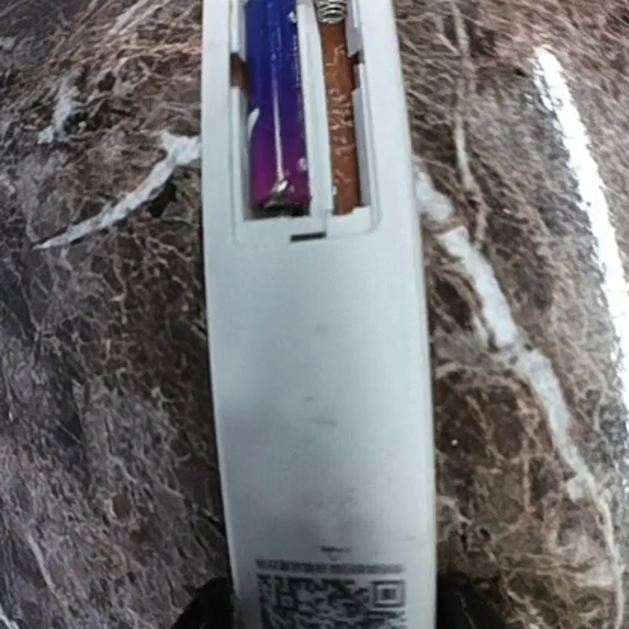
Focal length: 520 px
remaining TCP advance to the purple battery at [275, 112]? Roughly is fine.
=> 0.03 m
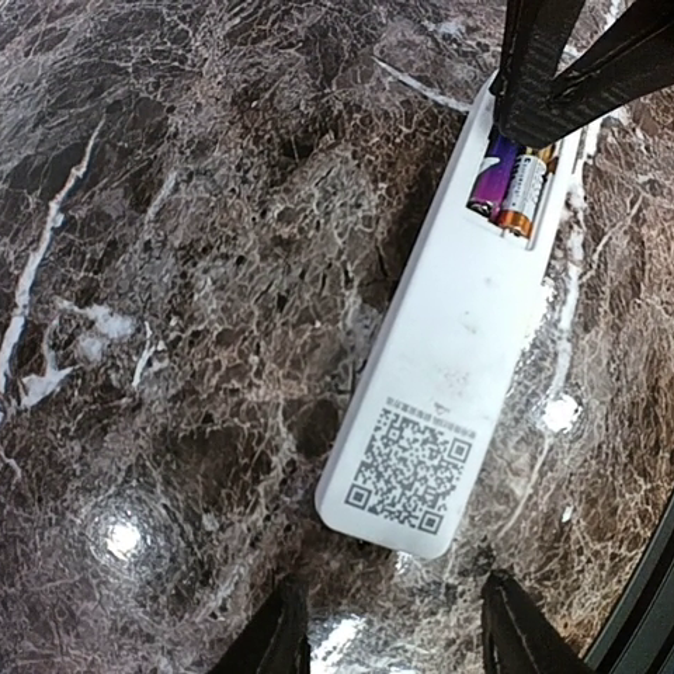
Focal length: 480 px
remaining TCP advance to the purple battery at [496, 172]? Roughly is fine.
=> 0.08 m
